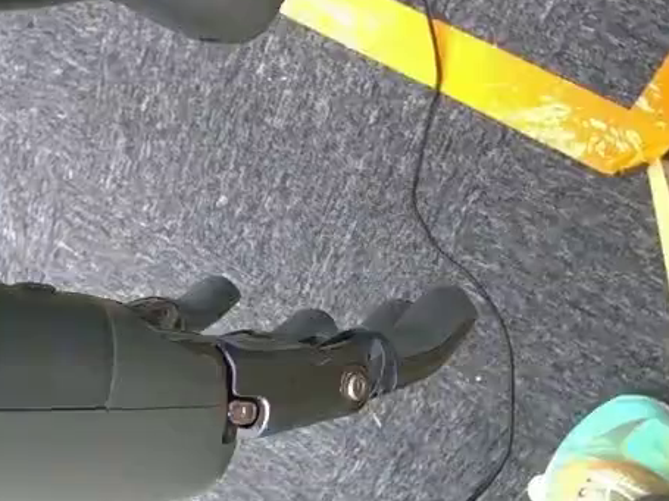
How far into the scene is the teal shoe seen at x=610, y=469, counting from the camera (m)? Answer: Around 0.631 m.
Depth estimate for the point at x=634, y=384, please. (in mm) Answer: Around 684 mm.
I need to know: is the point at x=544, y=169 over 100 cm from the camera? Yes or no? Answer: No.
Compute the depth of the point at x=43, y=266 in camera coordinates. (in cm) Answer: Around 95.7 cm.
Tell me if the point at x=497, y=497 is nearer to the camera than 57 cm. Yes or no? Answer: No.
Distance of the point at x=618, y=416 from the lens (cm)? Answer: Around 67.4 cm.
